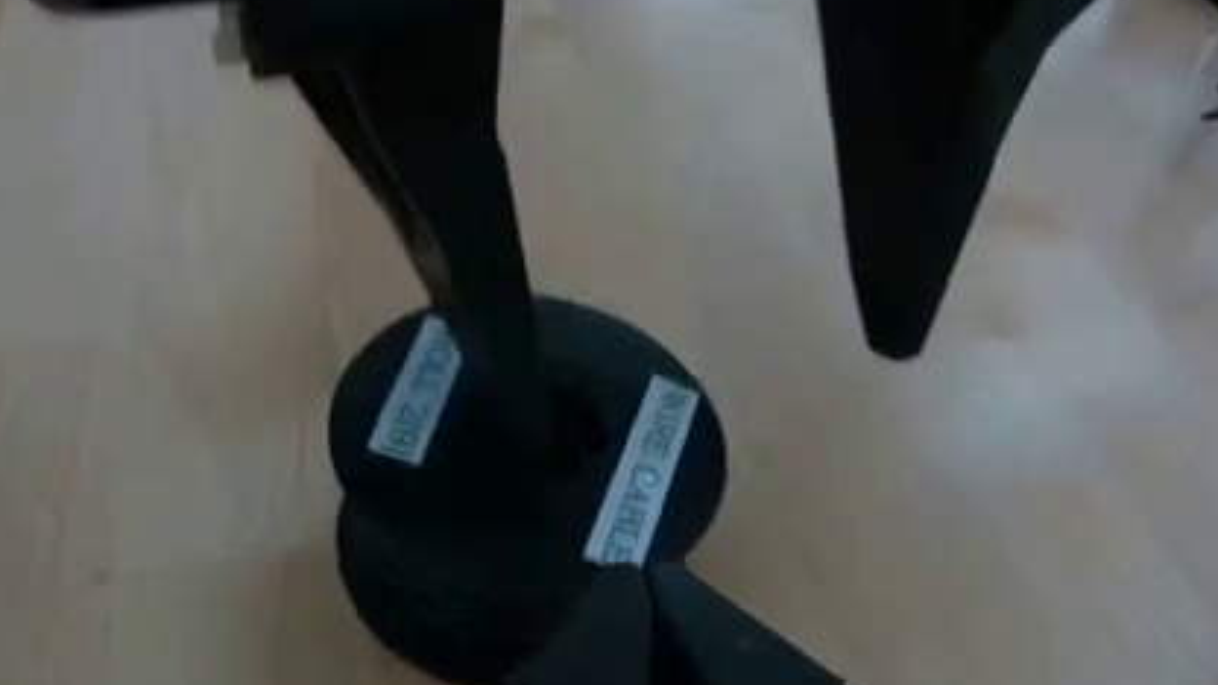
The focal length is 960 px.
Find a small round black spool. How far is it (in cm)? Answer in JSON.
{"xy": [464, 525], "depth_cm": 14.9}
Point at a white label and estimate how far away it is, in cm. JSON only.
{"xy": [657, 434], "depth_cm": 16.5}
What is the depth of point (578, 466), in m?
0.159
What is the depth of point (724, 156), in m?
0.284
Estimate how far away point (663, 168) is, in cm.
27.6
